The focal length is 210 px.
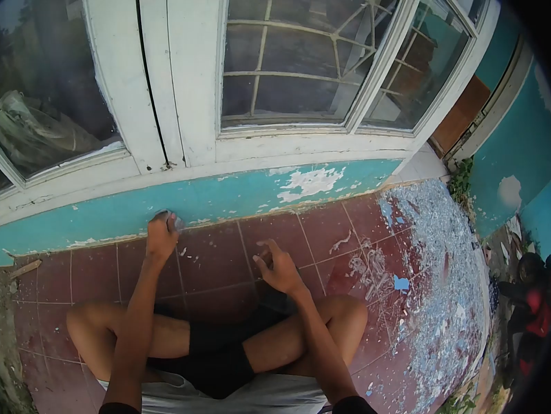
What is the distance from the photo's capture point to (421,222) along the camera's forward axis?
84.2cm

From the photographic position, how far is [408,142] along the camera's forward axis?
555 mm

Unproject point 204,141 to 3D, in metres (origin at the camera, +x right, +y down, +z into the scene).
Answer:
(-0.119, -0.112, 0.334)

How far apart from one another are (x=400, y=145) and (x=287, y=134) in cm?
40.6

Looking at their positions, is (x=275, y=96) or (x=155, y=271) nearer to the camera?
(x=155, y=271)

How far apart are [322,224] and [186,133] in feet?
1.754

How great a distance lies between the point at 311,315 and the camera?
14.70 inches

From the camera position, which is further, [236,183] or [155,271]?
[236,183]

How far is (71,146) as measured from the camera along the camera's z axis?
24.8 centimetres

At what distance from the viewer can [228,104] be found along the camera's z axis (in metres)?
0.470

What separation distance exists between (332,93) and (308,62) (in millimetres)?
1259

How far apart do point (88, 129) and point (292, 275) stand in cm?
54.0

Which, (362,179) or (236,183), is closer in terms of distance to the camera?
(236,183)

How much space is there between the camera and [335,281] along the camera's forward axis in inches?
24.47

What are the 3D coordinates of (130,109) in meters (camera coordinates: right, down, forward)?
(-0.199, -0.142, 0.224)

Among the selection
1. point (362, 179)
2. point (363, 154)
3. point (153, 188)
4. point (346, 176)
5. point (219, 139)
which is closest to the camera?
point (219, 139)

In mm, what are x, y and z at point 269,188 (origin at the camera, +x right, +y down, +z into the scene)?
(-15, -48, 544)

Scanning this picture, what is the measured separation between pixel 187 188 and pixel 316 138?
0.969ft

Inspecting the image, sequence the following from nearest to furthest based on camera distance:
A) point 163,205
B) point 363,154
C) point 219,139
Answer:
point 219,139 < point 163,205 < point 363,154

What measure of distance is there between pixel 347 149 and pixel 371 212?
404 millimetres

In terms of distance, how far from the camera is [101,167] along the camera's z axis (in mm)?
281

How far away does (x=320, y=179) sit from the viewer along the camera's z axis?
0.583 metres

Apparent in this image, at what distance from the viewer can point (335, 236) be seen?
2.283ft
